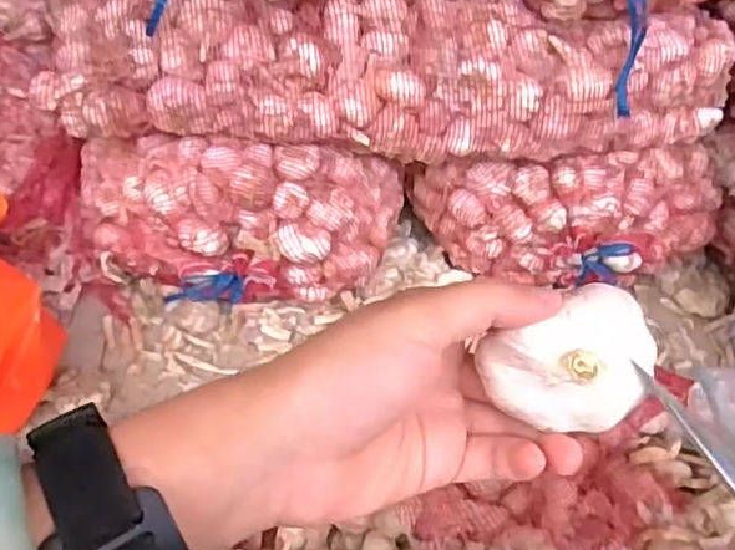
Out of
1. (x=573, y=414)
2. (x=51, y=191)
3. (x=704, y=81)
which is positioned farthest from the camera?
(x=51, y=191)

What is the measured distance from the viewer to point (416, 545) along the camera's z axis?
67.4 centimetres

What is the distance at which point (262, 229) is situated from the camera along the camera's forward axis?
0.793 meters

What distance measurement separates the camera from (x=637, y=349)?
252 millimetres

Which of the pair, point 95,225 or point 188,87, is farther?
point 95,225

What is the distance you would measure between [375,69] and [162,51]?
0.215 meters

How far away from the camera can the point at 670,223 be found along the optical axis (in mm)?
900

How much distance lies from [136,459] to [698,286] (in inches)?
36.76

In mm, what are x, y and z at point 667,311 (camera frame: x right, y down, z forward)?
(401, 49, 985)

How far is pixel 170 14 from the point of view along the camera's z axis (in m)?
0.705

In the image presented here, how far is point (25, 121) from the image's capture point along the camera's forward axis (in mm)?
900

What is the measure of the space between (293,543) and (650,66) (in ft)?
1.990

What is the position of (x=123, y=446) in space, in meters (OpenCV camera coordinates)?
(-0.073, 0.051, 0.218)

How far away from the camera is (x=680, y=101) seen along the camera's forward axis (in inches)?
31.91

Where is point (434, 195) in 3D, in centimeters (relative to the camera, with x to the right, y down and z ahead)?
(8.4, -10.1, 91.9)

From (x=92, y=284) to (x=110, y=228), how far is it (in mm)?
103

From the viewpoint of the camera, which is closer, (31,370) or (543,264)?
(31,370)

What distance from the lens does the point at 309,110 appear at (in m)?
0.739

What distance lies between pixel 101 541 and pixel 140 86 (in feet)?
1.981

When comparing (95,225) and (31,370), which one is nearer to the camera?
(31,370)

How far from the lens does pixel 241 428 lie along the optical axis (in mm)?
226

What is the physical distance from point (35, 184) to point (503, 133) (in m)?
0.558

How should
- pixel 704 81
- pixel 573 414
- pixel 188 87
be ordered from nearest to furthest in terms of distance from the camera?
pixel 573 414
pixel 188 87
pixel 704 81
